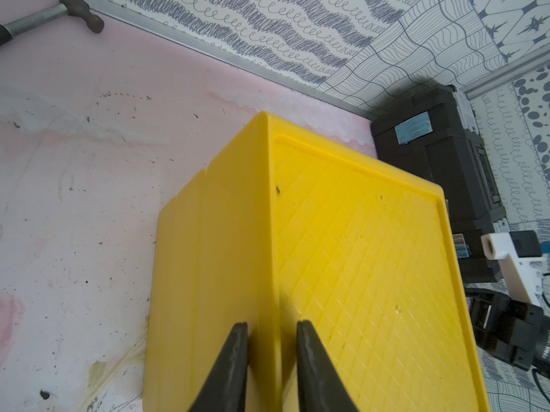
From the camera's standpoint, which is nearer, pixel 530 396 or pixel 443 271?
pixel 443 271

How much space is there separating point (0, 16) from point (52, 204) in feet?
0.62

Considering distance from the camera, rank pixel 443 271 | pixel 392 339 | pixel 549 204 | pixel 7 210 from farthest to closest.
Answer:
1. pixel 549 204
2. pixel 7 210
3. pixel 443 271
4. pixel 392 339

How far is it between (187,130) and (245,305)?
0.28 m

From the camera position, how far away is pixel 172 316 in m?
0.18

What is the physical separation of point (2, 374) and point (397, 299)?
0.30 metres

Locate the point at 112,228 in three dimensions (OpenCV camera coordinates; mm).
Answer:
(-173, 23, 249)

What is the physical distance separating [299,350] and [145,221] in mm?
245

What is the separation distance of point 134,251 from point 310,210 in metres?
0.22

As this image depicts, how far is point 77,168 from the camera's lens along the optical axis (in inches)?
9.58

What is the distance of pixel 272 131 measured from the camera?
0.362 feet

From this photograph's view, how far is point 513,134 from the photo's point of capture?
0.60 m

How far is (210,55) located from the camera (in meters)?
0.39

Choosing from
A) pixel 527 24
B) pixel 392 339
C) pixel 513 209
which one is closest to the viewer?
pixel 392 339

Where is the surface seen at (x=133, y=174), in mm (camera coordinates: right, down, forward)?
(-164, -34, 273)

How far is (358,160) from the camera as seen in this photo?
0.14 m

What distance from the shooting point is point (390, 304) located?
5.42 inches

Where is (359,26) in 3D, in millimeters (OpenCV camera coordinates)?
(139, -279, 390)

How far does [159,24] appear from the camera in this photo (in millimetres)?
340

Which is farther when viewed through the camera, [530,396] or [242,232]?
[530,396]

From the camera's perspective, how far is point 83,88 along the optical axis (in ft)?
0.86

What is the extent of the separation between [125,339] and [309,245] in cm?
23.1

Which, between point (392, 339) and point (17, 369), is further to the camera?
point (17, 369)
